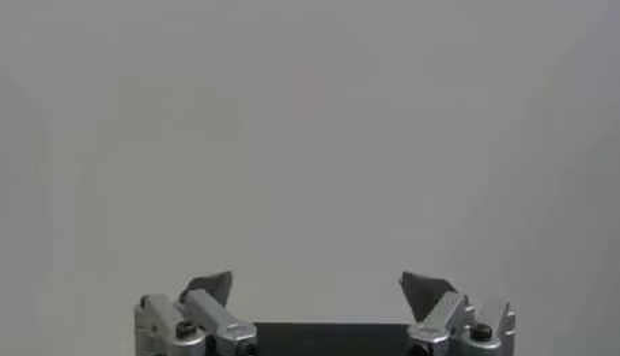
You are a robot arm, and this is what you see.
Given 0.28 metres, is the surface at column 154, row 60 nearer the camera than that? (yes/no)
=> no
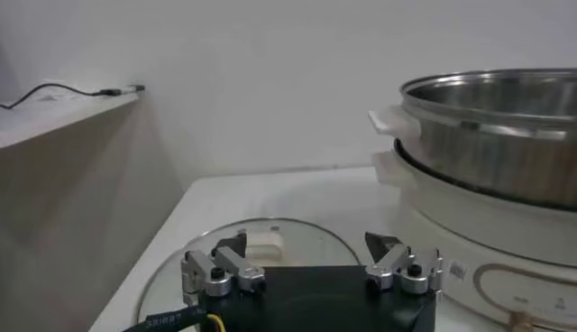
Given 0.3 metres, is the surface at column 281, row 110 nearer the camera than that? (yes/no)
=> no
